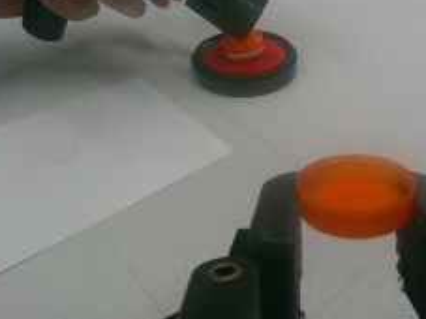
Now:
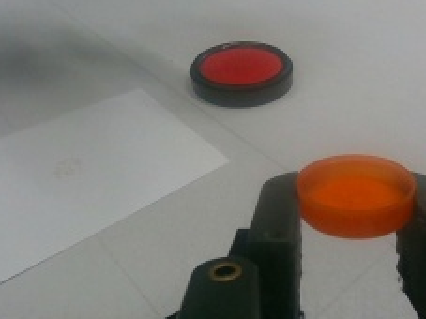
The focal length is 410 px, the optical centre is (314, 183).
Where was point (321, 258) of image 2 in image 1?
[326, 252]
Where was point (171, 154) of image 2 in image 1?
[173, 144]
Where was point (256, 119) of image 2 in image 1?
[259, 108]
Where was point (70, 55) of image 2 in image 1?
[70, 42]
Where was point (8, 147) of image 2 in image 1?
[6, 135]
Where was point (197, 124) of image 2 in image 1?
[200, 114]
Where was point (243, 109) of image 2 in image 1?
[246, 99]
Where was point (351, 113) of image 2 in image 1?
[357, 103]
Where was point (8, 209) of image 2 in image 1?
[6, 198]
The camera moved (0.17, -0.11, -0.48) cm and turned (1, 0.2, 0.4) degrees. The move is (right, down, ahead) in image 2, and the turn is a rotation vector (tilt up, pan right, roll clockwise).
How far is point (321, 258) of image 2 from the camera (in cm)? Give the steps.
Same point in image 1: (326, 252)
Lens distortion: small
Without the rotation = (326, 252) rotated by (-1, -0.2, -0.4) degrees = (325, 259)
Parallax in x = 325 - 321 = 4 px, too small to triangulate
Estimated depth ~ 17.6 cm
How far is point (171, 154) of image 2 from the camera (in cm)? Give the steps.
Same point in image 1: (173, 144)
Lens distortion: small
Without the rotation = (173, 144) rotated by (-1, -0.2, -0.4) degrees = (171, 152)
Parallax in y = 152 - 154 = -2 px, too small to triangulate
Estimated depth ~ 22.5 cm
